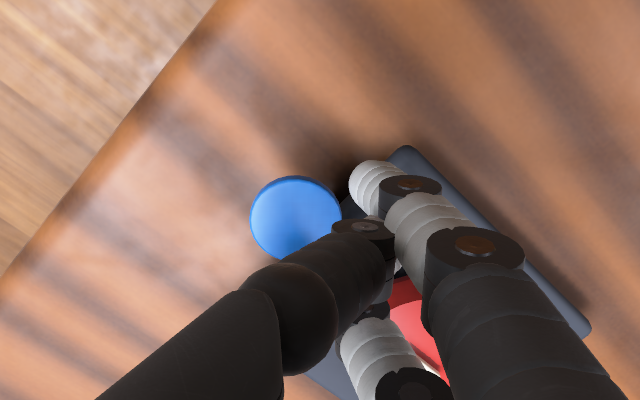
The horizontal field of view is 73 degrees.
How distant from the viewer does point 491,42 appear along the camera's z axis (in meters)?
0.160

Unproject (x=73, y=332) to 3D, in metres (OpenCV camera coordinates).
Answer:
(-0.117, 0.063, 0.206)

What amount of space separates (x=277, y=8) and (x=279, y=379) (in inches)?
5.14

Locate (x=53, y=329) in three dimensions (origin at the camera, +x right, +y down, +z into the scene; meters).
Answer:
(-0.126, 0.061, 0.205)

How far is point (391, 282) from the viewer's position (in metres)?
0.104

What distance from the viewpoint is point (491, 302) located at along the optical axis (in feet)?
0.214

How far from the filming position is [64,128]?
35.73 inches

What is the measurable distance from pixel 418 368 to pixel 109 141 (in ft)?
0.482

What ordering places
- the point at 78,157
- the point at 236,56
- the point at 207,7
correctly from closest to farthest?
the point at 236,56
the point at 207,7
the point at 78,157

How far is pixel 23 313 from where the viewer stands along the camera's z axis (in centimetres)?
20.1

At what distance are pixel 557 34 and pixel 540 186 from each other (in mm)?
60

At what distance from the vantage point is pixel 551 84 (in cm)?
16.6

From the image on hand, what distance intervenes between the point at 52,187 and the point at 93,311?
902 millimetres

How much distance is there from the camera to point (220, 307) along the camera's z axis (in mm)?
66

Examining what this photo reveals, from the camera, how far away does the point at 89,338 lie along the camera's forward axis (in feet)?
0.682

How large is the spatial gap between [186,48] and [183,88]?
0.049 feet

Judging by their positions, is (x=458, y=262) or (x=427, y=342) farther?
(x=427, y=342)

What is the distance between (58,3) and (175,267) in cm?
85.1

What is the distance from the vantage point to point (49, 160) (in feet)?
3.064

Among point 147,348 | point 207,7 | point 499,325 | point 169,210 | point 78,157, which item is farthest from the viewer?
point 78,157

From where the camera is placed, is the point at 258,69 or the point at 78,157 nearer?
the point at 258,69

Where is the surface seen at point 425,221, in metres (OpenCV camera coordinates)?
(0.023, 0.005, 0.094)

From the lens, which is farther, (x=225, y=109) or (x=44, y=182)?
(x=44, y=182)
